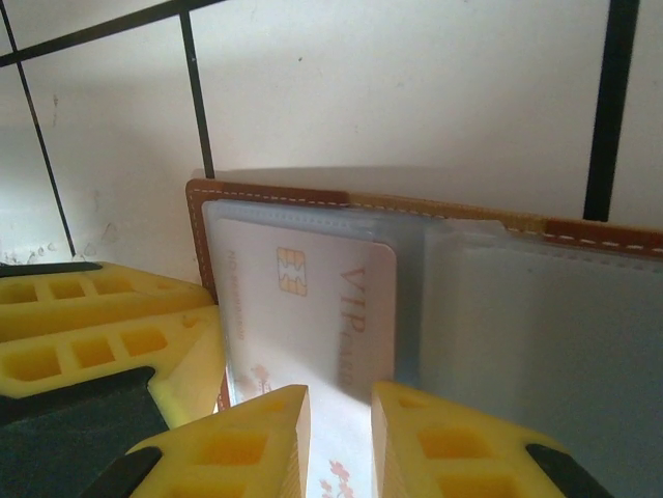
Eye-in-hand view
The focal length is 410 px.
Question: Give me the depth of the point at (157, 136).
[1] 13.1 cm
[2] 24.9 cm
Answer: 1

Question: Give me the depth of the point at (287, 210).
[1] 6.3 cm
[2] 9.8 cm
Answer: 2

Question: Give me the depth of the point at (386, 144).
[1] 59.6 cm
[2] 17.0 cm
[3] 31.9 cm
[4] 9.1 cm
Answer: 4

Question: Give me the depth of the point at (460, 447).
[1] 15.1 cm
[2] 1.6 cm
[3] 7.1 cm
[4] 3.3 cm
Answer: 3

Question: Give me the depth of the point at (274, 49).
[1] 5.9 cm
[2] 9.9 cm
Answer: 2

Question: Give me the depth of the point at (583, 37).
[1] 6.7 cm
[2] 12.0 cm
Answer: 1

